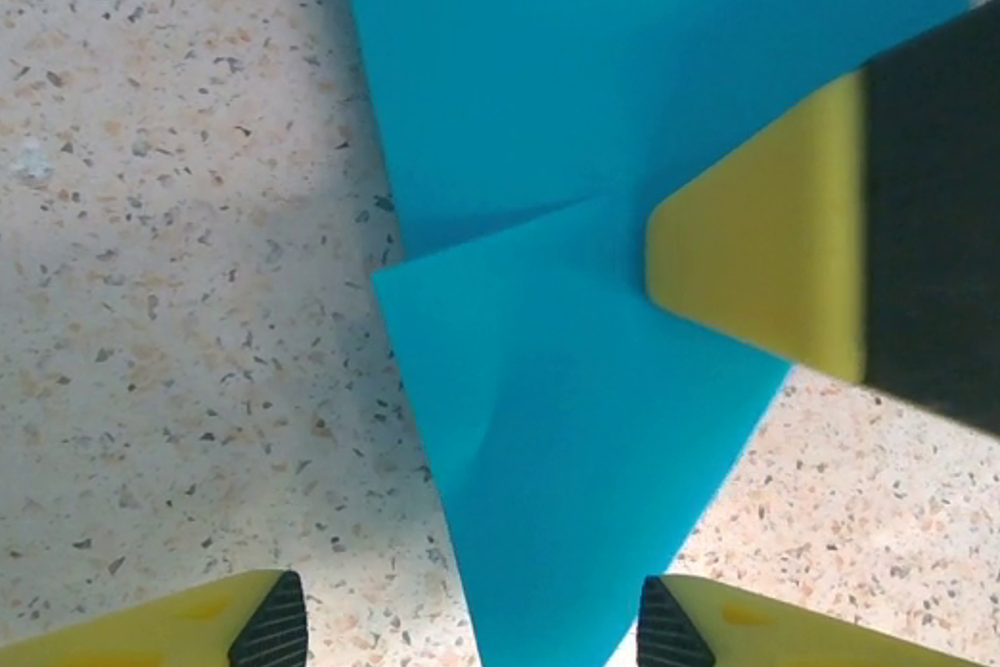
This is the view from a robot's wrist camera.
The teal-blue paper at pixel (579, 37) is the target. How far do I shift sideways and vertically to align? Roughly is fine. Right 2 cm; up 6 cm.
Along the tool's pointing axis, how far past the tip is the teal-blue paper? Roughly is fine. 12 cm.
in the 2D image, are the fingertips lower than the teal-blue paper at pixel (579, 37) Yes.
